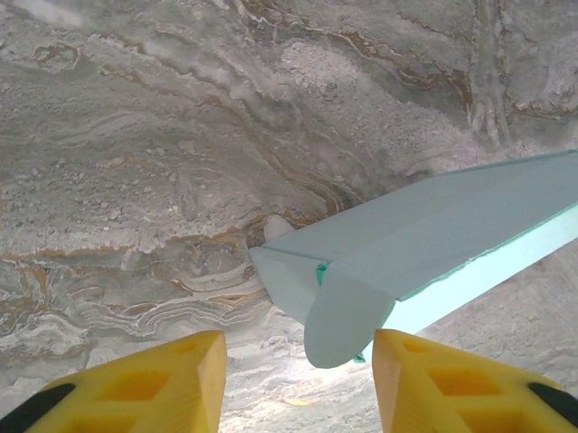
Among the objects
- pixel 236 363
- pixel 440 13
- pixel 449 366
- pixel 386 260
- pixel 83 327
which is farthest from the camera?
pixel 440 13

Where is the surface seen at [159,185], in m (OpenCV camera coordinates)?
(-0.079, -0.019, 0.210)

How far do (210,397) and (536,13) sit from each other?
0.423 metres

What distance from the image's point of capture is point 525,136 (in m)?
0.313

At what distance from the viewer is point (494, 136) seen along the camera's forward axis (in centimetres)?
30.1

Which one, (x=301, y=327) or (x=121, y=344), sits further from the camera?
(x=301, y=327)

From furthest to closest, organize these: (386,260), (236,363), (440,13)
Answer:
(440,13) → (236,363) → (386,260)

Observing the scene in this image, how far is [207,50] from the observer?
0.225 metres

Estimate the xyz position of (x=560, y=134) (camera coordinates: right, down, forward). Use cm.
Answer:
(25.1, -7.7, 32.9)

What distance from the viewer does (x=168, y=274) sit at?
20.8cm

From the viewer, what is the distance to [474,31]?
303mm

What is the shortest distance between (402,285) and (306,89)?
17.8 cm

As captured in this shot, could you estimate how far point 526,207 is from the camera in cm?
14.1

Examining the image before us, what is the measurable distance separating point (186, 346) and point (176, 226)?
0.462 feet

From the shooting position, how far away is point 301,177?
0.240 meters

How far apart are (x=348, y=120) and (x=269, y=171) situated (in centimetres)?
7.2

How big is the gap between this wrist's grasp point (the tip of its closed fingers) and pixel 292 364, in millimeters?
148

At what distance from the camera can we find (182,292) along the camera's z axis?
0.210 meters

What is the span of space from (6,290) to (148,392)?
6.35 inches

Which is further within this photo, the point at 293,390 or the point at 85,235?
the point at 293,390

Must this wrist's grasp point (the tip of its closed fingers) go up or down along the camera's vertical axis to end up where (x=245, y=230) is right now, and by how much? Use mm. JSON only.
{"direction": "up", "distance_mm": 27}

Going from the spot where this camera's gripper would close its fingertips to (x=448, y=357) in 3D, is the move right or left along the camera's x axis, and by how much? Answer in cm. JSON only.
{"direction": "right", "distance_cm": 3.1}

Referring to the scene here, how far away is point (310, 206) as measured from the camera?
240 millimetres

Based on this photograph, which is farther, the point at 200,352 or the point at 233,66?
the point at 233,66

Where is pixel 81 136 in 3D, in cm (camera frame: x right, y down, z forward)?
(-11.9, -4.5, 19.8)

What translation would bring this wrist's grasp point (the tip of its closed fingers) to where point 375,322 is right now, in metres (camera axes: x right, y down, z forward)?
(0.023, -0.004, 0.012)

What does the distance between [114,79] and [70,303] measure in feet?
0.424
